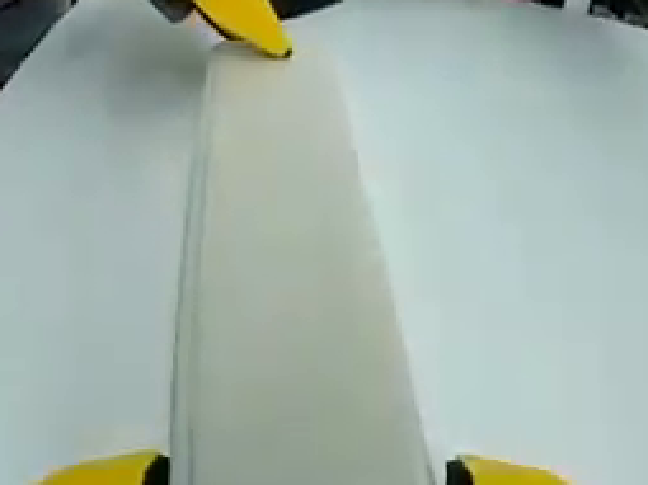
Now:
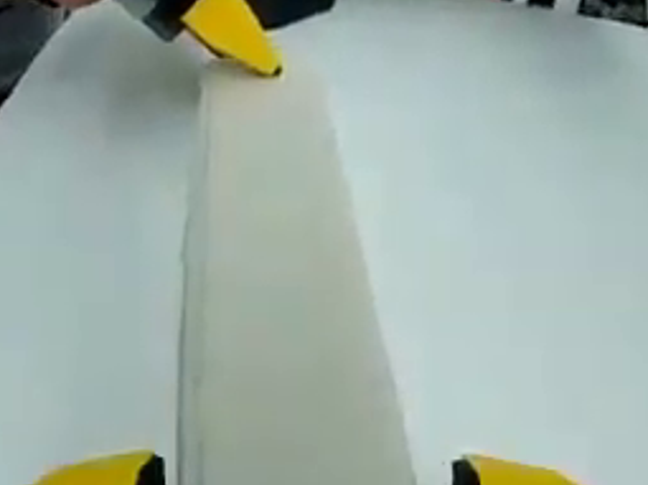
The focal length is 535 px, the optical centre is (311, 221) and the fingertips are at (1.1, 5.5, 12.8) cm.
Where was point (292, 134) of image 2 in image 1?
[303, 118]
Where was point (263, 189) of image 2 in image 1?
[270, 166]
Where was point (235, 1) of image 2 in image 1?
out of view
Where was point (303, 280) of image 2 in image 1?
[313, 270]
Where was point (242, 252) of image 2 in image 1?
[249, 238]
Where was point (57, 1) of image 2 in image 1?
out of view
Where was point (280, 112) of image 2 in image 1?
[291, 96]
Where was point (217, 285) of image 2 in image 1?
[220, 272]
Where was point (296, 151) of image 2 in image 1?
[306, 130]
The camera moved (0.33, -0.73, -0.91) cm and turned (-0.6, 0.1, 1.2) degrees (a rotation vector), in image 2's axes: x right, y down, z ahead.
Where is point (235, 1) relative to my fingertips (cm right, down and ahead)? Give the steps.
In image 1: out of view, so can't triangulate
Depth by eye ≈ 22.6 cm
Right of the camera ≈ -3.5 cm
Down from the camera ≈ -10.0 cm
From the fingertips = (right, down, depth) - fingertips = (-3.5, -10.0, 22.6) - (1.1, 5.5, 12.8) = (-4.6, -15.5, 9.8) cm
Between the fingers? no
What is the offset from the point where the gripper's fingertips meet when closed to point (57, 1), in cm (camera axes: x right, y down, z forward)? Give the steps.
In image 1: out of view, so can't triangulate
Depth by eye ≈ 25.7 cm
Right of the camera ≈ -14.2 cm
Down from the camera ≈ -12.3 cm
From the fingertips = (right, down, depth) - fingertips = (-14.2, -12.3, 25.7) - (1.1, 5.5, 12.8) = (-15.3, -17.8, 12.9) cm
Between the fingers? no
